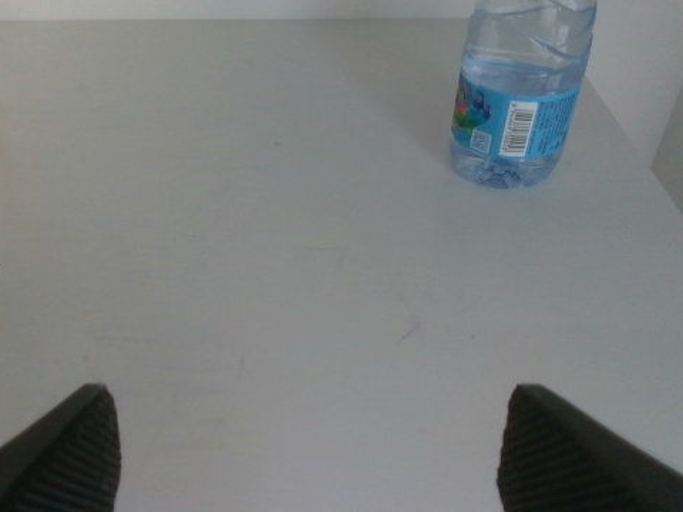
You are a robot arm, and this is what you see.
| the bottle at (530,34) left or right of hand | right |
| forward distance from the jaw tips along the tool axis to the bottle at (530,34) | 235 mm |
